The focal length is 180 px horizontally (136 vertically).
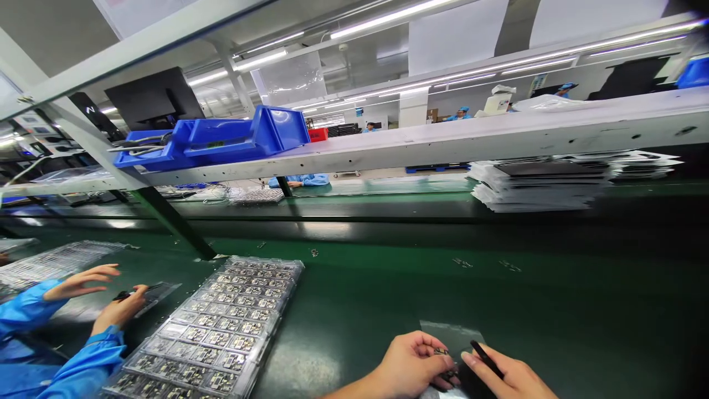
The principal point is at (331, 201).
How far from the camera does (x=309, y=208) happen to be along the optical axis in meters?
1.119

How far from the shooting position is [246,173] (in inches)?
16.44

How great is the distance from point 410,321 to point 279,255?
593 mm

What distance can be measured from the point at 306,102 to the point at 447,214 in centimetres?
101.3

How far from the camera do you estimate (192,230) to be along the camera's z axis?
624mm

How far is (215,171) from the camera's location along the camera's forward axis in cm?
43.5

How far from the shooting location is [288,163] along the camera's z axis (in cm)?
37.1

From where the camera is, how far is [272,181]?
1.568 m

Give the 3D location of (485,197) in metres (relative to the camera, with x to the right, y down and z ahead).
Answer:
(0.685, -0.021, 0.785)

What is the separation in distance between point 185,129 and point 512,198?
112.0 cm

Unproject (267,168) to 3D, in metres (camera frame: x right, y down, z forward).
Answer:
(-0.144, -0.096, 0.393)

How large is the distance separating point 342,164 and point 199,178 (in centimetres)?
38.8

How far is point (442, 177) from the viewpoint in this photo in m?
1.338

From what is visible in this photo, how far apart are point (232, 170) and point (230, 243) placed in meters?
0.565

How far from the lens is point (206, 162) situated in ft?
1.635

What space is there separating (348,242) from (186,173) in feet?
1.944

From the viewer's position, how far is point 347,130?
297.7 centimetres

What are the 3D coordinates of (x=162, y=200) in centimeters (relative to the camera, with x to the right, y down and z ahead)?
(-54.2, -0.1, 56.4)
